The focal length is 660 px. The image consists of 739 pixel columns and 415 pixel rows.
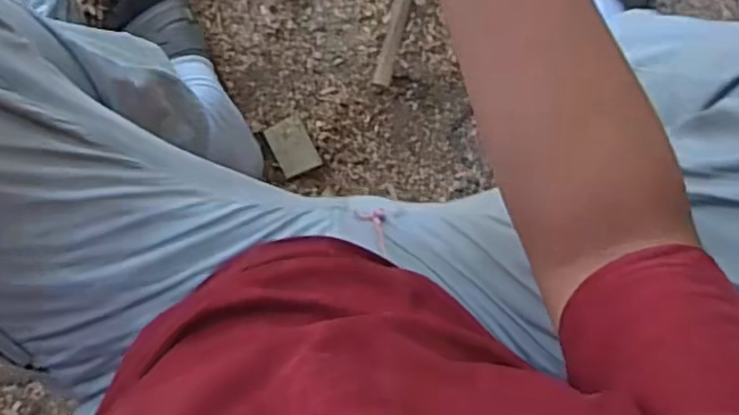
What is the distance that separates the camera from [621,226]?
0.341 metres

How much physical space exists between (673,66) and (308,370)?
423 millimetres

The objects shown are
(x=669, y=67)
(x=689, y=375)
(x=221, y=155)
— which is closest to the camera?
(x=689, y=375)

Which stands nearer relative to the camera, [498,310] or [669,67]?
[498,310]

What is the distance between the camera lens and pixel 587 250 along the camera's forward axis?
35.5 cm

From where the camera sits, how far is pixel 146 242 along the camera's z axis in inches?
18.37

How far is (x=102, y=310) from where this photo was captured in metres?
0.453

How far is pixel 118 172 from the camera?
454 mm

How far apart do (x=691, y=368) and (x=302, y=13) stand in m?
0.672

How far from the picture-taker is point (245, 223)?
0.504m

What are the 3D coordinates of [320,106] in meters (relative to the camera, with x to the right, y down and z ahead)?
(-0.064, -0.131, 0.855)

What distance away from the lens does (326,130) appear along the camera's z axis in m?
0.858

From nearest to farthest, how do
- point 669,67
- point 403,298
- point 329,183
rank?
1. point 403,298
2. point 669,67
3. point 329,183

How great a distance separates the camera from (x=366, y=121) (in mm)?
863

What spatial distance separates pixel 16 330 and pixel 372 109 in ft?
1.748

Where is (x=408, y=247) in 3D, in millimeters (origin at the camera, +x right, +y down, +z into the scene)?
(30, 31, 515)

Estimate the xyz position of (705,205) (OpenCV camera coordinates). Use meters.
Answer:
(0.208, -0.001, 0.418)

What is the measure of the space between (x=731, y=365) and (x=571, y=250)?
0.102 m

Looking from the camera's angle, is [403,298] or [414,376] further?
[403,298]

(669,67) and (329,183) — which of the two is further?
(329,183)

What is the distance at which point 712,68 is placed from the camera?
1.730 ft

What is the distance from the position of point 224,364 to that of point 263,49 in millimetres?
601

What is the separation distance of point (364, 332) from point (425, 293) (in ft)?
0.285
